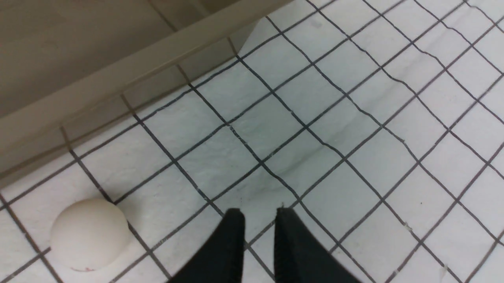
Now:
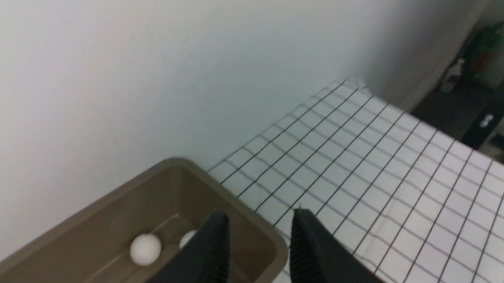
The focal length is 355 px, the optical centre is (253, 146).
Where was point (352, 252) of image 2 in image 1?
[386, 62]
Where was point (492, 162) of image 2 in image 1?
out of view
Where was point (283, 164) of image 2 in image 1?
out of view
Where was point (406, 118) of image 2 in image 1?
out of view
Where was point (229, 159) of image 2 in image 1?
out of view
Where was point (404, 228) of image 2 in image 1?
[471, 43]
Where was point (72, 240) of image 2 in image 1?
out of view
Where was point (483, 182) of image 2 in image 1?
out of view
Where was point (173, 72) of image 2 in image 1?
out of view
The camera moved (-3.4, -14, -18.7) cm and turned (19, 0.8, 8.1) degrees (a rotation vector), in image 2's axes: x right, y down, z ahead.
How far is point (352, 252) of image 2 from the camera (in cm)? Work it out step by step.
Same point in image 1: (386, 62)
Lens distortion: small
Corrected for the turn = (386, 62) rotated by (-19, -0.8, -8.1) degrees = (372, 164)
Shift in y = 164 - 252 = -88 px
Pixels from centre = 164 - 146 = 18 px
Depth = (focal length * move down - pixels from centre * move ahead) / shift = (355 * (-14) - 18 * (-18.7)) / (-88) = (-4970 - (-336.6)) / (-88) = -4633.4 / (-88) = 52.7 cm
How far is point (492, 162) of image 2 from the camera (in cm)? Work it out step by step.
Same point in image 1: out of view, so can't triangulate
Depth ~ 69.2 cm
